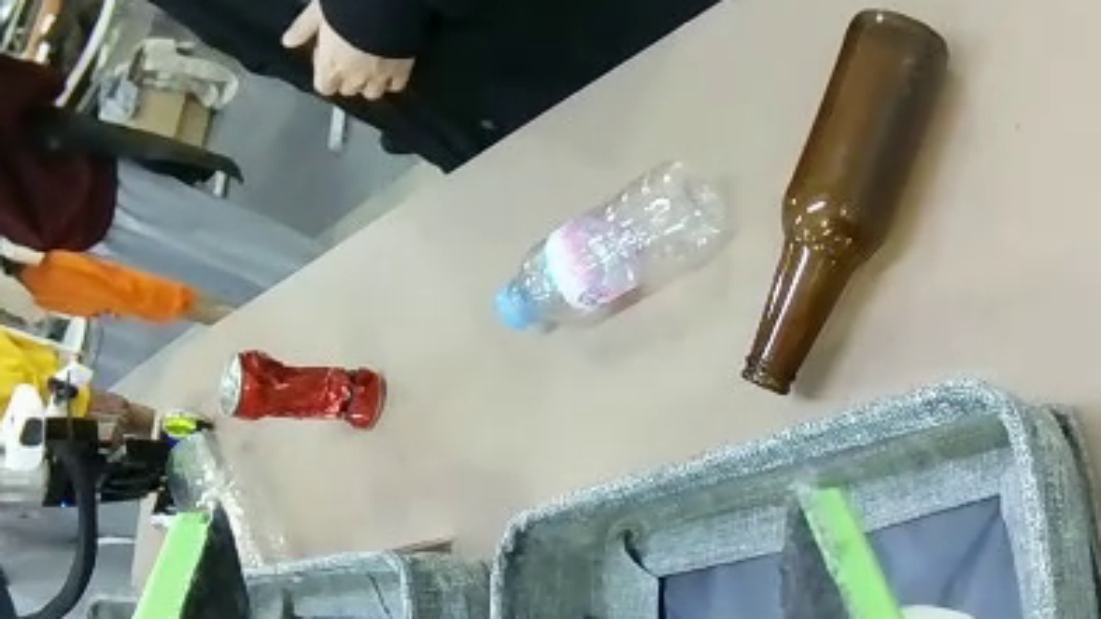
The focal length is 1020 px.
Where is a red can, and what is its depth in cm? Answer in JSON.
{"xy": [301, 385], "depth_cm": 79.1}
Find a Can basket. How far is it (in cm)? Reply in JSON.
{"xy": [987, 410], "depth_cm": 33.6}
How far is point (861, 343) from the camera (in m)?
0.483
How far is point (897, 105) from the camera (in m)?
0.469
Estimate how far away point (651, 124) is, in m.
0.664
